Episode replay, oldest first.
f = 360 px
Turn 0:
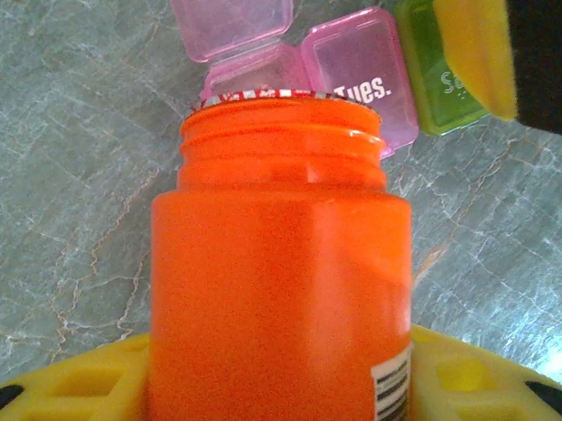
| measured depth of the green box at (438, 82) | 10.2 centimetres |
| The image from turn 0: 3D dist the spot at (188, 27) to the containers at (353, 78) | 4.8 centimetres |
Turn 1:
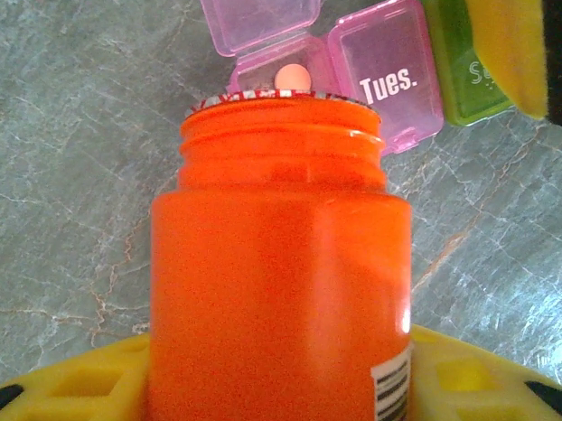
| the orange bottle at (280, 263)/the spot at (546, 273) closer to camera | The orange bottle at (280, 263) |
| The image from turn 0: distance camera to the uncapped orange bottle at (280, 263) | 5.3 centimetres |
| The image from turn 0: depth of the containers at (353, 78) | 9.9 centimetres |
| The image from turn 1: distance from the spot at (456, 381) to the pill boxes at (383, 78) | 7.6 centimetres |
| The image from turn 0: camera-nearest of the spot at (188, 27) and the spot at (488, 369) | The spot at (488, 369) |
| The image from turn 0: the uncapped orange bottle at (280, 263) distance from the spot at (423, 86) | 7.7 centimetres |
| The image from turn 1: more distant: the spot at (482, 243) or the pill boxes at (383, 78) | The spot at (482, 243) |
